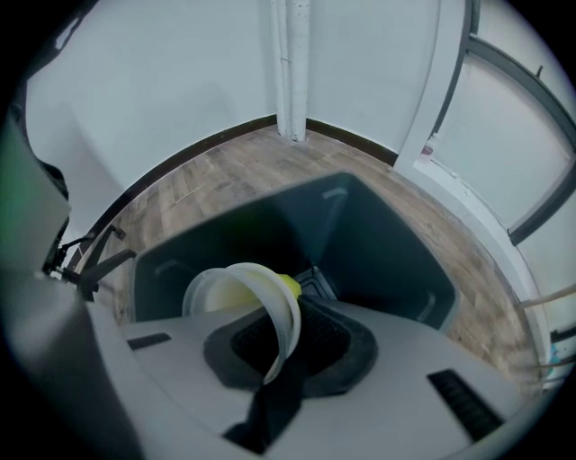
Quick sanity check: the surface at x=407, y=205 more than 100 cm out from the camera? No
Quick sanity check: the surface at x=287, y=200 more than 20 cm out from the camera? No
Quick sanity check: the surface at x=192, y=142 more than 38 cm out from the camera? Yes
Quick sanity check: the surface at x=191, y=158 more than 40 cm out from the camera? Yes
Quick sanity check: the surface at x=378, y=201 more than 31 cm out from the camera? No
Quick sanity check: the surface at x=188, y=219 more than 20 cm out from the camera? Yes
